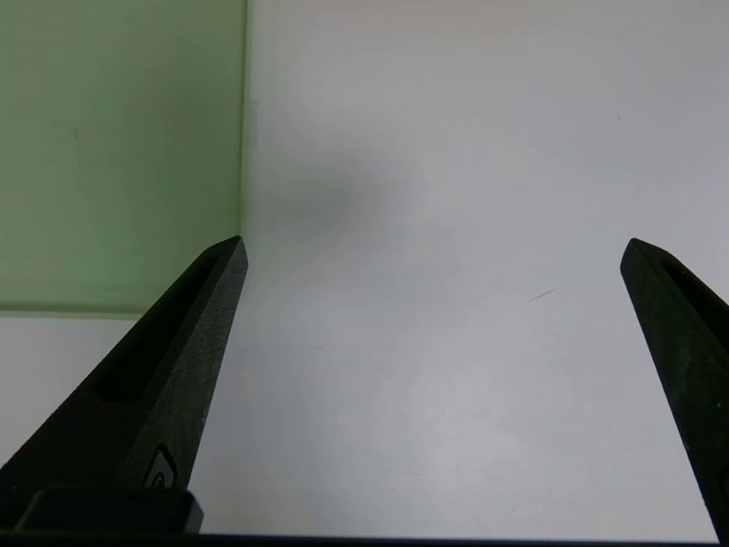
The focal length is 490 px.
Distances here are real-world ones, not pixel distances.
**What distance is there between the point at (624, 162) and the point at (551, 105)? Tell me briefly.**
Approximately 6.4 cm.

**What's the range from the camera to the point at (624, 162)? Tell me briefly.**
33.2 cm or so.

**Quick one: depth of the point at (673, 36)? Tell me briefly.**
Maybe 33.6 cm.

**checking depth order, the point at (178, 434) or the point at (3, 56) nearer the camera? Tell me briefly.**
The point at (178, 434), I think.

